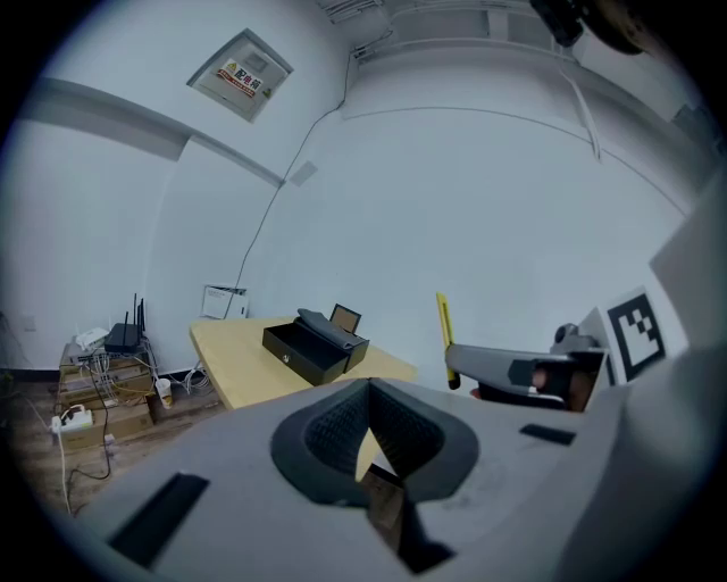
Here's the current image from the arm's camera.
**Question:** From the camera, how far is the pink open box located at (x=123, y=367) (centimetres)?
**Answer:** This photo doesn't show any pink open box.

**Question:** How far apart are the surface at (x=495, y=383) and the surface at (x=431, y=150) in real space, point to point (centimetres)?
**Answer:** Looks like 102.0 cm.

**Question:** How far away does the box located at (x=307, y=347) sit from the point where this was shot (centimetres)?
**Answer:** It's roughly 53.4 cm from the lens.

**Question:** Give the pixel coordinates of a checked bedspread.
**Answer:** I'd need a view that shows the checked bedspread, and this one doesn't.

